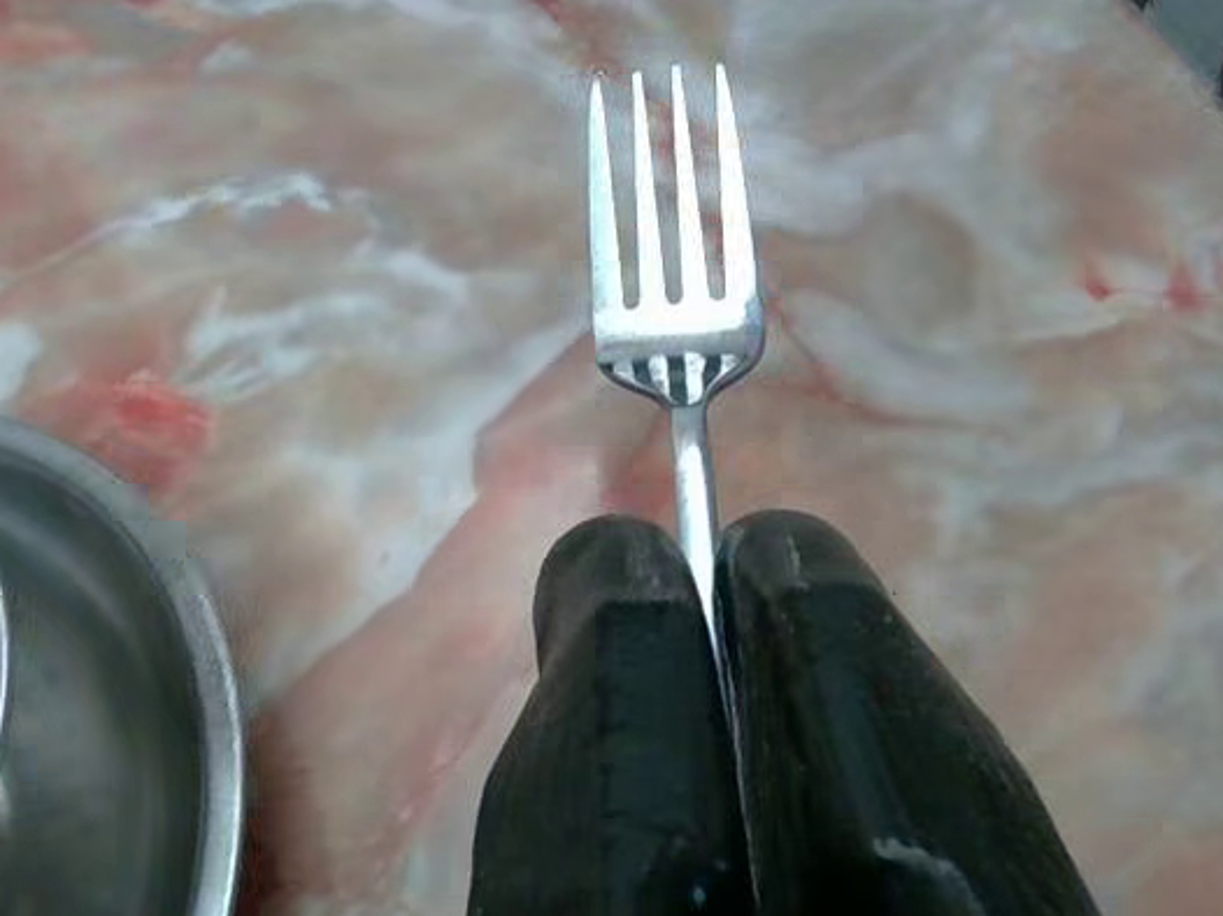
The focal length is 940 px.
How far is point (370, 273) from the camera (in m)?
0.26
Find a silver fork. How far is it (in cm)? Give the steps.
Position in the image: (668, 349)
Edge pixels: (597, 355), (762, 349)
Size in the image = √((762 − 597)² + (355 − 349)²) = 165 px
Actual size ≈ 2.3 cm
Depth = focal length × actual size ÷ size in the image = 940 × 2.3 ÷ 165 = 13.1 cm
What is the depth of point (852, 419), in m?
0.23
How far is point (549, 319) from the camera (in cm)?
25.0
